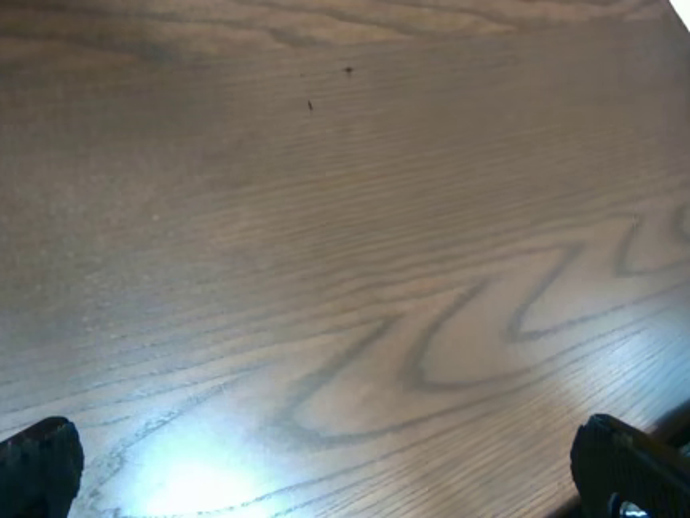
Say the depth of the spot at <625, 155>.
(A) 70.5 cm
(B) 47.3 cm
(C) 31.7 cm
B
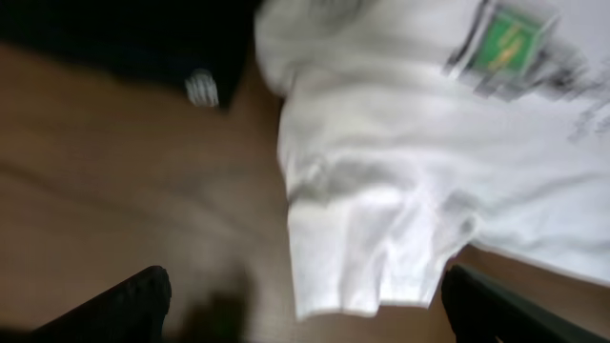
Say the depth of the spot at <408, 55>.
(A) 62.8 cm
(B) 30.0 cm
B
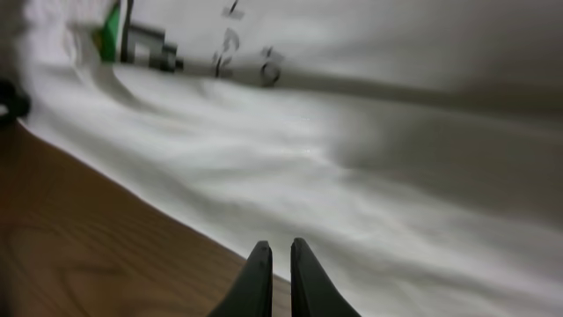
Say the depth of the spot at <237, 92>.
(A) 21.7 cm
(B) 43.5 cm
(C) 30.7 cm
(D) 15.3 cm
D
